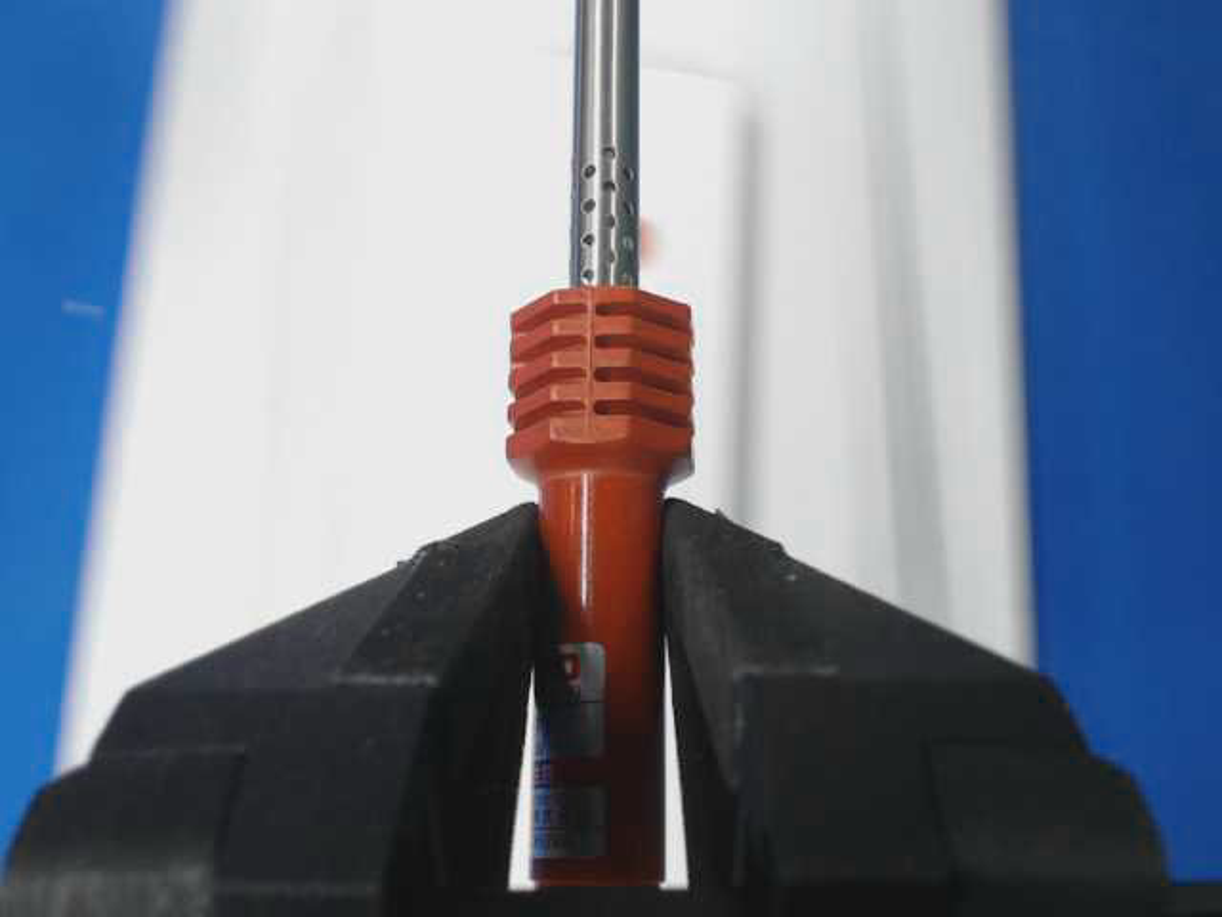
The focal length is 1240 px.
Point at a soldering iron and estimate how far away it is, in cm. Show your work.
Pixel: (602, 480)
Edges: (506, 444), (690, 444)
Size in pixels = 690 - 506 = 184 px
True size: about 2.3 cm
Distance from the camera = focal length * true size / size in pixels = 1240 * 2.3 / 184 = 15.5 cm
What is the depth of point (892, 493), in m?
0.301
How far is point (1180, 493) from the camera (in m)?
0.307
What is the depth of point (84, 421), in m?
0.290
